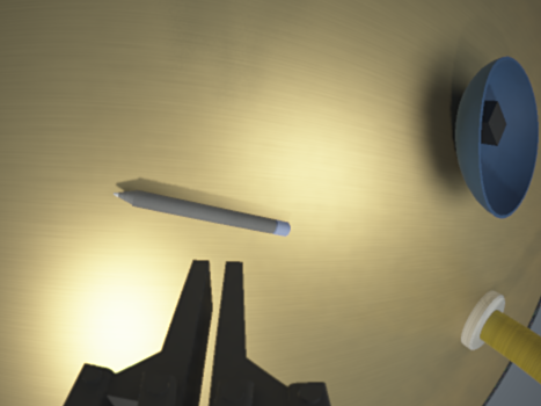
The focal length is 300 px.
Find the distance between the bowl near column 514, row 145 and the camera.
9.8 inches.
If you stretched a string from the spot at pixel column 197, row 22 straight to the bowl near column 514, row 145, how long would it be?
12.6 inches.
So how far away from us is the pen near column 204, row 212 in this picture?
6.4 inches.
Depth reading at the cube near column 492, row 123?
8.1 inches.
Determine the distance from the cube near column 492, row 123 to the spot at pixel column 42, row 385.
16.6 inches.
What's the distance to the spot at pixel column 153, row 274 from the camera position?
6.6 inches.
